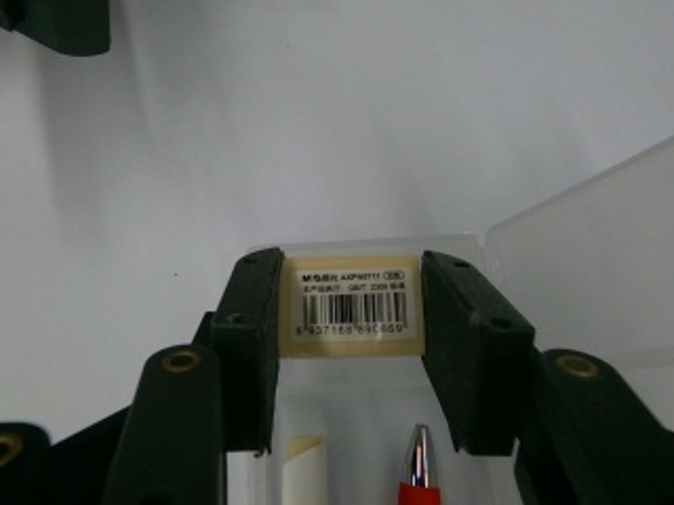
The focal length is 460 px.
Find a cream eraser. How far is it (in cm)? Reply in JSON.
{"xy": [352, 301], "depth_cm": 8.8}
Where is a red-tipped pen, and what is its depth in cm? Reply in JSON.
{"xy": [418, 461], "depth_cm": 12.9}
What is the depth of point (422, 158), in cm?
17.2
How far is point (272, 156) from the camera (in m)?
0.174
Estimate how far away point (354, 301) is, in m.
0.088
